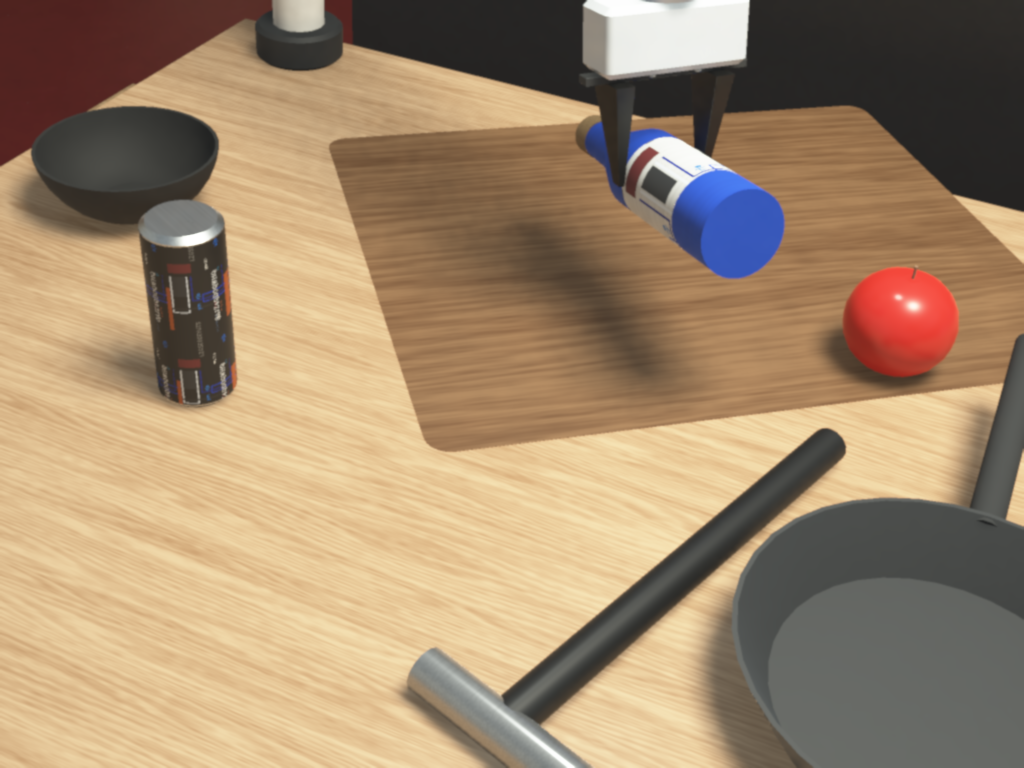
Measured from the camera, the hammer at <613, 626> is 72 centimeters away.
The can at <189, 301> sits 83 centimeters from the camera.
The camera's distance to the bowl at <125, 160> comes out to 112 centimeters.
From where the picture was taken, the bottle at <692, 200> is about 83 centimeters away.
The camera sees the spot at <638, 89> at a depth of 154 centimeters.
